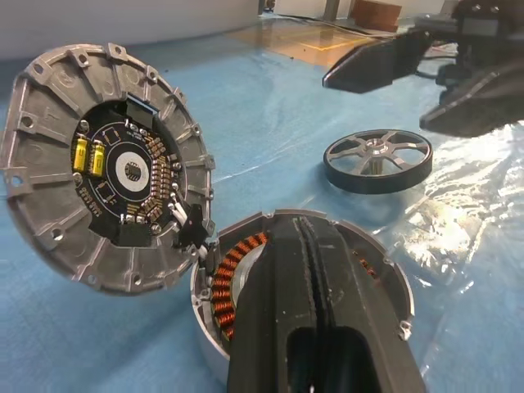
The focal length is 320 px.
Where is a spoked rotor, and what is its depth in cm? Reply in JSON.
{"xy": [378, 156], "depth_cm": 24.0}
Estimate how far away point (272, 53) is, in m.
0.614
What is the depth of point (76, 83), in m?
0.105
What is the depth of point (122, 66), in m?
0.123
